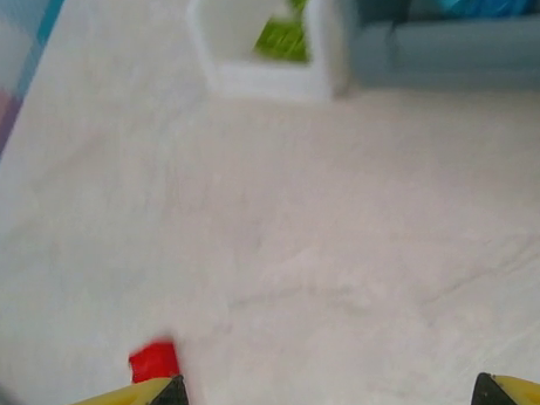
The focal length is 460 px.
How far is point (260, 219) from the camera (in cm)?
36.6
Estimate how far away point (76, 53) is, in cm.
54.8
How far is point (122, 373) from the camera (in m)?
0.396
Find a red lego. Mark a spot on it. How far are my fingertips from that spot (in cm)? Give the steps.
Where the fingertips would meet: pixel (328, 401), depth ≈ 9.3 cm
Red lego: pixel (156, 361), depth ≈ 35.8 cm
Ahead = object depth - fingertip depth = 35.8 - 9.3 = 26.5 cm
Right of the fingertips ≈ -13.0 cm
Down from the fingertips ≈ 6.9 cm
Straight-line distance = sqrt(ahead^2 + right^2 + down^2) = sqrt(26.5^2 + (-13.0)^2 + 6.9^2) = 30.3 cm
